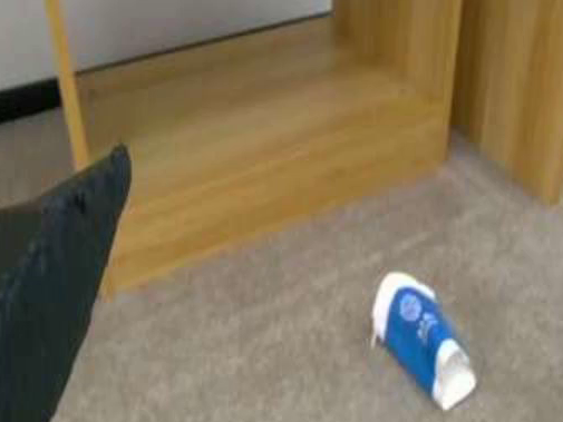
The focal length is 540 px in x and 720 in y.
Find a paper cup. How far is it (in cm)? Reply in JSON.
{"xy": [423, 336], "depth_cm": 58.2}
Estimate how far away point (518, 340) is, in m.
0.648
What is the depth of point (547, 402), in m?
0.586
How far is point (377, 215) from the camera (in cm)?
82.2
